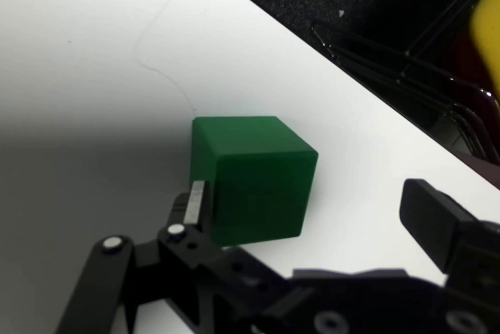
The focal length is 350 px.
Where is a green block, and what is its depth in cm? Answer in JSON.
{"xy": [265, 196], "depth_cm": 16.7}
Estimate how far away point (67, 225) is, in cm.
19.5
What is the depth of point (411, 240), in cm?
30.7
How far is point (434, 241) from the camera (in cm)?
13.5
